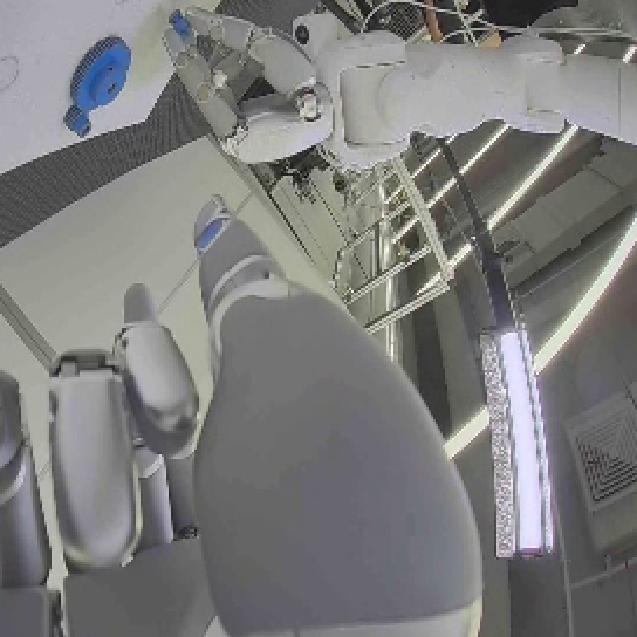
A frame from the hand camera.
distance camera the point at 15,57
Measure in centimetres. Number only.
11.1
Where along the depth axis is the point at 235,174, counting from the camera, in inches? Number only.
48.1
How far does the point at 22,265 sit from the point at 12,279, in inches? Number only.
2.0
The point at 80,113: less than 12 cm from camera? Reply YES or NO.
NO
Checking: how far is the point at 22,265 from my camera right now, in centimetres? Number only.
72.9
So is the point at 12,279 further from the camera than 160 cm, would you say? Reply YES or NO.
NO
